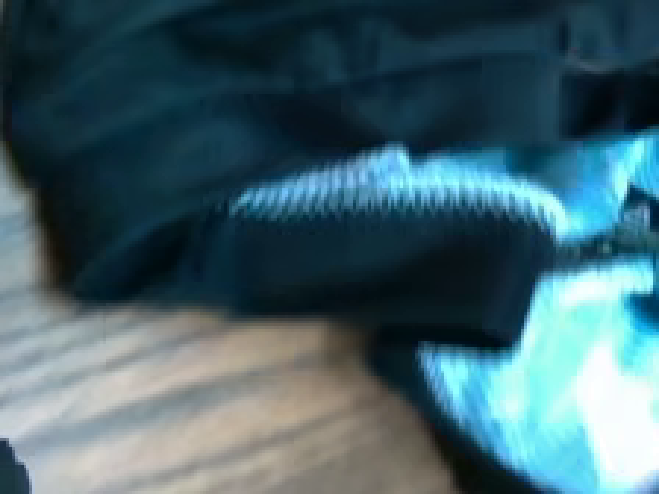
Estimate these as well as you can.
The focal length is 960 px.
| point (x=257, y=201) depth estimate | 5.5 inches |
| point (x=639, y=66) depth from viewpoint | 7.0 inches |
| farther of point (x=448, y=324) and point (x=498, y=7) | Point (x=498, y=7) |
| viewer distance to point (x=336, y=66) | 6.0 inches |
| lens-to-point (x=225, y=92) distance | 5.7 inches |
